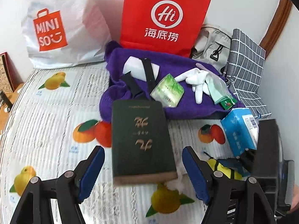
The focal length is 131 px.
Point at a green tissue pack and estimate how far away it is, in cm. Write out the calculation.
Pixel: (166, 91)
Edges: (157, 83), (179, 101)
Span in pixels = sqrt((179 - 157)^2 + (101 - 83)^2) = 28 px
Actual span ≈ 6.0 cm
Depth = focal length * actual span / span in pixels = 131 * 6.0 / 28 = 28.1 cm
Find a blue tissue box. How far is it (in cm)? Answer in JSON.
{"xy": [239, 132], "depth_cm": 22.8}
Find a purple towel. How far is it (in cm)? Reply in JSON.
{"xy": [187, 108], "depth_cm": 24.3}
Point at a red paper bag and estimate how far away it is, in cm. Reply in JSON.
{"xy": [164, 11], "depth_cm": 25.3}
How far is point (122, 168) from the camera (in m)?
0.14
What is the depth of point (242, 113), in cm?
24.0
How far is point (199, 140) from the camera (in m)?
0.25
